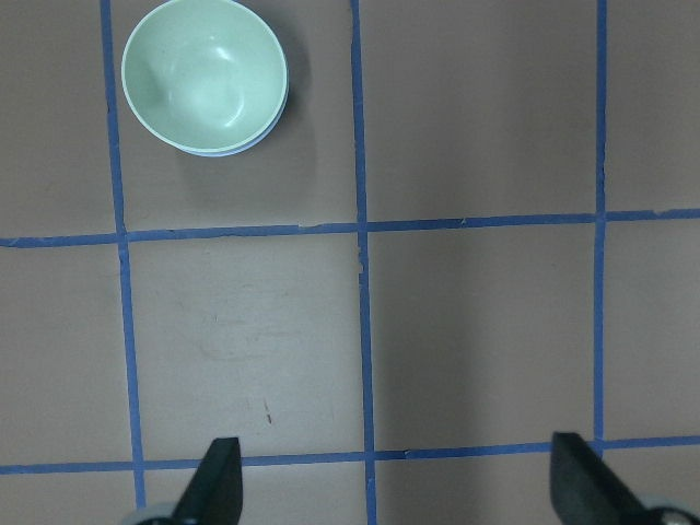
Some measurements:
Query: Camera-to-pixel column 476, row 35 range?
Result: 0.497 m.
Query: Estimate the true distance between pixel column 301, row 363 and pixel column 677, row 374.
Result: 0.392 m.
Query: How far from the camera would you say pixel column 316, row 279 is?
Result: 0.516 m.
